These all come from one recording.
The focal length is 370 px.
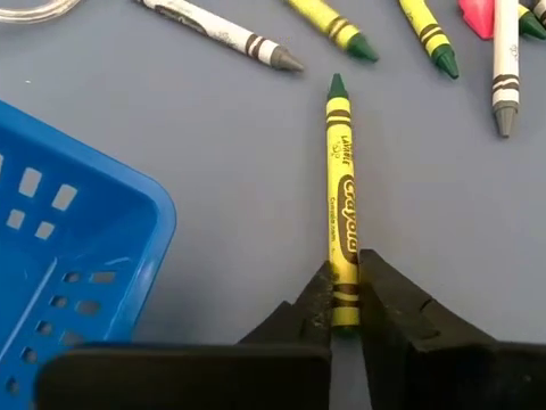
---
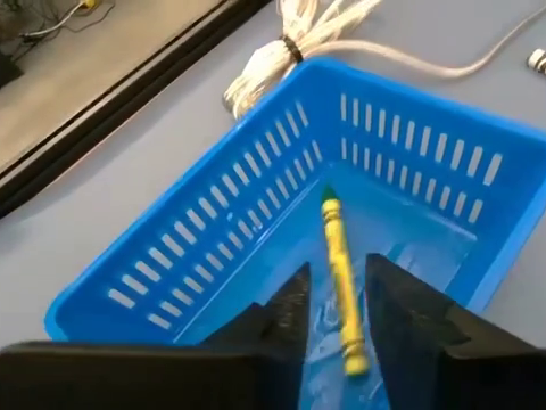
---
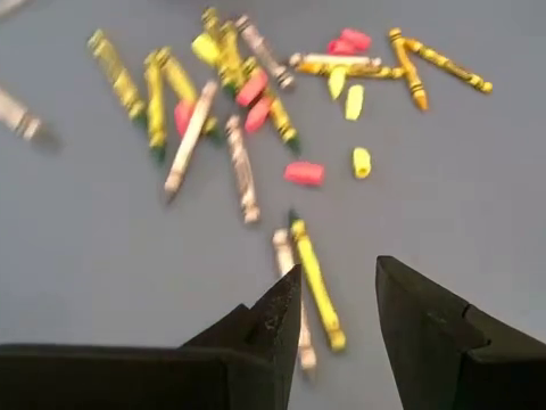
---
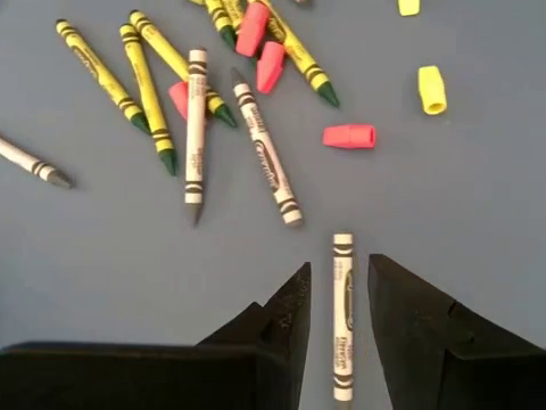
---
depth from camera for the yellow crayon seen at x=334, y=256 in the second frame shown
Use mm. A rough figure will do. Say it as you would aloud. One hundred sixty-five millimetres
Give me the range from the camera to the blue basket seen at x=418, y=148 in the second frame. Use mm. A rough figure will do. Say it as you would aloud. One hundred fifty-one millimetres
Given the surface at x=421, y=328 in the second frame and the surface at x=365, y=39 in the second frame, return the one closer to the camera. The surface at x=421, y=328 in the second frame
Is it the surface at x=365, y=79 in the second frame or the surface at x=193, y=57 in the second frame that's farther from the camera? The surface at x=193, y=57 in the second frame
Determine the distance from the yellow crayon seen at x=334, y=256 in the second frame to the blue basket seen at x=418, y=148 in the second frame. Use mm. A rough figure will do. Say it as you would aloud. Fifty-nine millimetres
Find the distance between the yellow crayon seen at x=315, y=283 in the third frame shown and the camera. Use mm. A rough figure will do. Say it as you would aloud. Two hundred nineteen millimetres
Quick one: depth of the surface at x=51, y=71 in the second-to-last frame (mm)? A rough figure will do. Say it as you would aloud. Two hundred sixty-two millimetres
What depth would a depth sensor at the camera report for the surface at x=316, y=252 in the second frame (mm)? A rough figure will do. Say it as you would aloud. One hundred seventy-seven millimetres
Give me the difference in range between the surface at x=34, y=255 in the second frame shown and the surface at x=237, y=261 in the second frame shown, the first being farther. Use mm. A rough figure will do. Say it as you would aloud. Forty-four millimetres
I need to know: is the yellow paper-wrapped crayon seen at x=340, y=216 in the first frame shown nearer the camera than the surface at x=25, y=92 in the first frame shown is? Yes
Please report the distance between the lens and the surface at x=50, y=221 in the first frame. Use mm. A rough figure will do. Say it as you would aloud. One hundred six millimetres
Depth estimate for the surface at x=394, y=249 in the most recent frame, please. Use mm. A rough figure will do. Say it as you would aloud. One hundred seventy-four millimetres
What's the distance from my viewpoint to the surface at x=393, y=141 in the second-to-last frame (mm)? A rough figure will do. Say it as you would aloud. Two hundred eighty-one millimetres
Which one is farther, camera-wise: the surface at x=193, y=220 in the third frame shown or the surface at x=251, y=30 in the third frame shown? The surface at x=251, y=30 in the third frame shown
